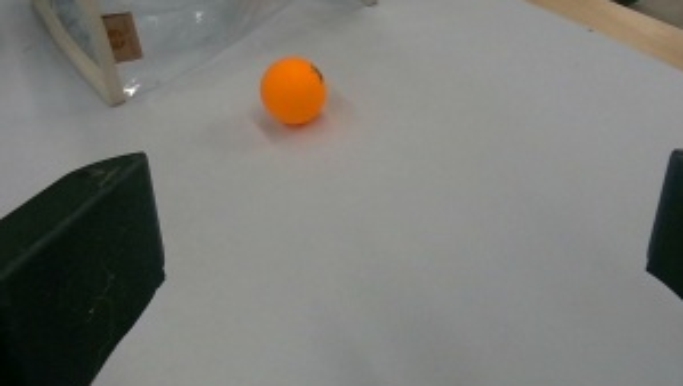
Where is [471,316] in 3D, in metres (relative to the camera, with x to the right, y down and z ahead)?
(0.057, 0.053, 0.214)

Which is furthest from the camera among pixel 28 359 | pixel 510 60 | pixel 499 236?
pixel 510 60

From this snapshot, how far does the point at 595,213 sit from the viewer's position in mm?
249

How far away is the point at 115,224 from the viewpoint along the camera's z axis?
0.251 ft

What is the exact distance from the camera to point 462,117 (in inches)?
12.21

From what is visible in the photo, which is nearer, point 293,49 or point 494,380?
point 494,380

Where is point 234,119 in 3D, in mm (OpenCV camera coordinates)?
(-68, -47, 322)

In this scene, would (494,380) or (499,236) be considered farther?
(499,236)

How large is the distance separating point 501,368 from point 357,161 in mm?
138

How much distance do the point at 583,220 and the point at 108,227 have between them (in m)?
0.233

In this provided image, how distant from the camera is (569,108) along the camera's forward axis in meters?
0.309

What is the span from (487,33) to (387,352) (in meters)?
0.278

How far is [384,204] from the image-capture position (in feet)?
0.861

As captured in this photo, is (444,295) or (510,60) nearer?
(444,295)

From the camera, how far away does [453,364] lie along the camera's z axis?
20.0cm

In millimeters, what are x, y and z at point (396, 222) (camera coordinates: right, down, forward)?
(28, 15, 254)

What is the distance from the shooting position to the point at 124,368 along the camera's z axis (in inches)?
8.23

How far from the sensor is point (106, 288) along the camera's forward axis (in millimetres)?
74

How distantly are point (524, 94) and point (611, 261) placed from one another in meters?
0.137

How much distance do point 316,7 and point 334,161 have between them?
0.196 meters

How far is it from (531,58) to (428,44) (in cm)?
7.7

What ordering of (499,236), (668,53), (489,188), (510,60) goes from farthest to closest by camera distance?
(668,53)
(510,60)
(489,188)
(499,236)

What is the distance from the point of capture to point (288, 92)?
0.292m
